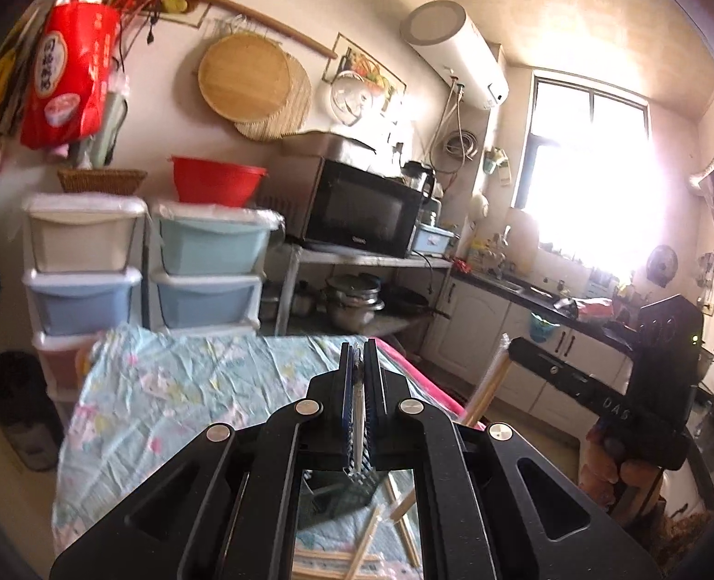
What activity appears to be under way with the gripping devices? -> The gripping devices appear to be used to pick up and handle slender sticks at the table.
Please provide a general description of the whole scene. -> A black gripper reaches over a table covered with a light blue patterned cloth, on which several wooden sticks lie near a dark container. Behind it are stacked plastic drawers, a red bowl, and a metal rack holding a microwave and cookware. To the right, a second black gripping device is held by a hand, in front of white cabinets and a bright window.
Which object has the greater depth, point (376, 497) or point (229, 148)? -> point (229, 148)
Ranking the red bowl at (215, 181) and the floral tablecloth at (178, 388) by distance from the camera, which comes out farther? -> the red bowl
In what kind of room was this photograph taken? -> The photograph was taken in a domestic kitchen.
